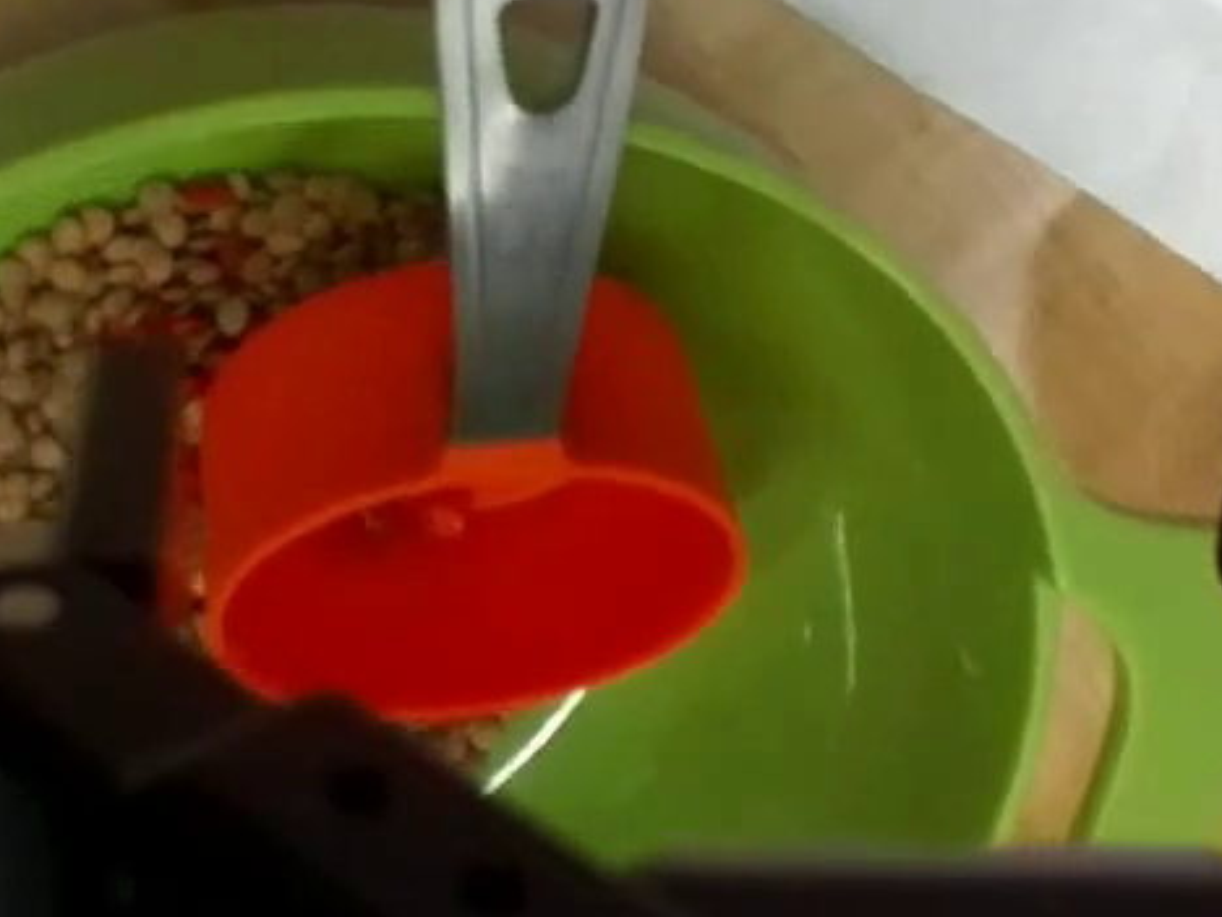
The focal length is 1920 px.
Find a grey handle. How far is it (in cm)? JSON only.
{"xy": [533, 160], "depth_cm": 18.9}
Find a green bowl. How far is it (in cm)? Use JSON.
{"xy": [836, 722], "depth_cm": 28.1}
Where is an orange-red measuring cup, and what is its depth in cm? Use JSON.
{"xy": [476, 547], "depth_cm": 29.6}
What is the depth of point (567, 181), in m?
0.193
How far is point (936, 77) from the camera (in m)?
0.299
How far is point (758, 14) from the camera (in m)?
0.291
